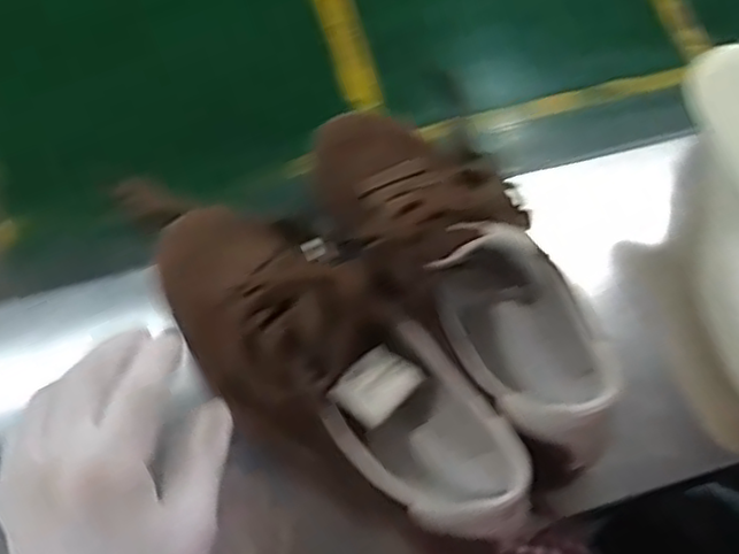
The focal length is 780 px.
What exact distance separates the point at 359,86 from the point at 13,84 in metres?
0.40

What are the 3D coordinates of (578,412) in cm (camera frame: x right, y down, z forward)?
(10.8, 7.0, 40.1)

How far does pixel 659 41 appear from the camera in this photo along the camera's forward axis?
2.205 ft

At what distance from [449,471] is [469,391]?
59mm

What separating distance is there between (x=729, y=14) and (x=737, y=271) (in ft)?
2.27

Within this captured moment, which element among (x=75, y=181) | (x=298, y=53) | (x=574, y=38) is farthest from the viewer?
(x=75, y=181)

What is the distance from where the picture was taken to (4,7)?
2.626 feet

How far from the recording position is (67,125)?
2.743ft

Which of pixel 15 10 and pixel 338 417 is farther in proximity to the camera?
pixel 15 10

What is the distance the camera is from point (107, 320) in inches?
22.88

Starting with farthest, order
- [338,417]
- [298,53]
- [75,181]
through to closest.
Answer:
[75,181] > [298,53] > [338,417]

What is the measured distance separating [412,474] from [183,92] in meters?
0.53

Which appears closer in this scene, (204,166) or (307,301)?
(307,301)

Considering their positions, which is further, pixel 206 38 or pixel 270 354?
pixel 206 38

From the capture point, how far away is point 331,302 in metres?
0.42

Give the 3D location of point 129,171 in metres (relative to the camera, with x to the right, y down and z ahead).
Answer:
(-0.257, -0.113, 0.845)

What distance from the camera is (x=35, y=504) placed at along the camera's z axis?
0.29m

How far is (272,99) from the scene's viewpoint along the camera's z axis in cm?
79.2

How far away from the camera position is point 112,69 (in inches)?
32.40

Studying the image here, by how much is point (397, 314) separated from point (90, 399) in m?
0.17

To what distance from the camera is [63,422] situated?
0.30 m

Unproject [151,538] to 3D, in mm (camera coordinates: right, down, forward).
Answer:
(-82, 98, 295)

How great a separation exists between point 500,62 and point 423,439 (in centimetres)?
35.6
